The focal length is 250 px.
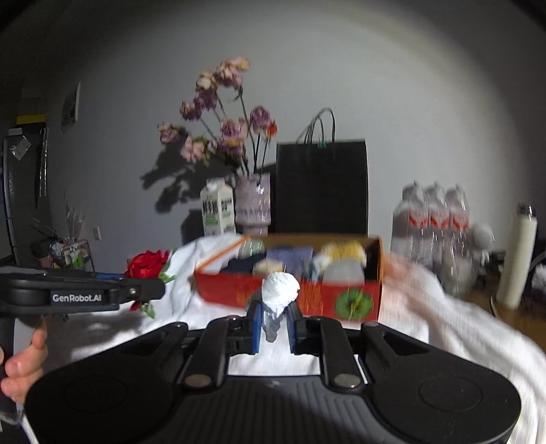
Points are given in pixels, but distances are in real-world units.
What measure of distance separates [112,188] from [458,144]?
1585mm

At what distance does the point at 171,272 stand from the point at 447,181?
761 mm

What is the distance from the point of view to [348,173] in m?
0.595

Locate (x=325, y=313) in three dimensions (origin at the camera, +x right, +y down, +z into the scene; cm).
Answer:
(7.8, 10.3, 37.4)

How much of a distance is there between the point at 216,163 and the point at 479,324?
897 millimetres

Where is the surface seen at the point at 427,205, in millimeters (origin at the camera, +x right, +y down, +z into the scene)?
(420, -112, 601)

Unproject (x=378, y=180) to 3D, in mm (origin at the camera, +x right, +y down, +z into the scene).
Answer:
(297, -187, 667)

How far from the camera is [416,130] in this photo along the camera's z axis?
57.5cm

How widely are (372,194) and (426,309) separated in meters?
0.435

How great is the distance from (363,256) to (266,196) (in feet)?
1.198

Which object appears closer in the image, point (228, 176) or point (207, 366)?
point (207, 366)

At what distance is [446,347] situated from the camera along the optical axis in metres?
0.256

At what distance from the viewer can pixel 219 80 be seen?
18.73 inches

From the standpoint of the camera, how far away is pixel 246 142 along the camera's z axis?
0.739 metres

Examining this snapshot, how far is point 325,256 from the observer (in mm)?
474

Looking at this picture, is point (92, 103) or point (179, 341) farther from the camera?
point (92, 103)

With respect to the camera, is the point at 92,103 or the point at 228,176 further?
the point at 92,103

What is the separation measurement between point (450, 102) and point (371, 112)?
0.821 ft

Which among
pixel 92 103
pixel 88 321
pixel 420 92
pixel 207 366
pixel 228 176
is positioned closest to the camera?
pixel 207 366

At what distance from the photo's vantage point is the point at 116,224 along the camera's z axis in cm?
126.8

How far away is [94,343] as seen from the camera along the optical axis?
0.306 metres

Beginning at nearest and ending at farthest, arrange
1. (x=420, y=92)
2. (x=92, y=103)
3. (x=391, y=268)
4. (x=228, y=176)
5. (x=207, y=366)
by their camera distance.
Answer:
(x=207, y=366)
(x=391, y=268)
(x=420, y=92)
(x=228, y=176)
(x=92, y=103)

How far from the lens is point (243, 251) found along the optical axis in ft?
1.878
